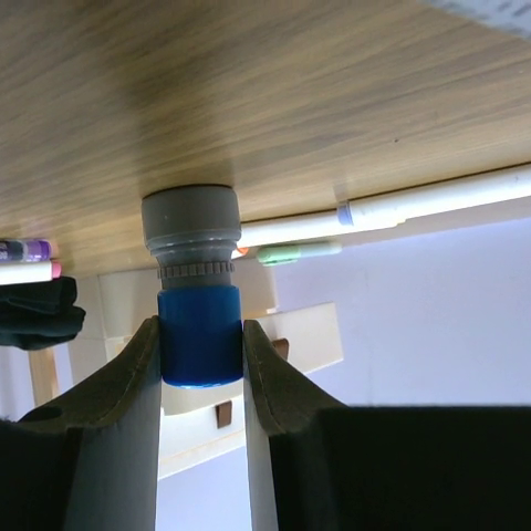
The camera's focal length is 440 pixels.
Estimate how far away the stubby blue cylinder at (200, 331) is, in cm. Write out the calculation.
Physical size ≈ 3.0 cm
Edge pixels: (198, 287), (203, 386)
Size in pixels = √((203 - 198)² + (386 - 287)²) = 99 px
Depth = focal length × physical size / size in pixels = 440 × 3.0 / 99 = 13.3 cm
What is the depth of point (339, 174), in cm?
14.7
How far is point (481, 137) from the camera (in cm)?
12.4
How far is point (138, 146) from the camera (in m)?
0.092
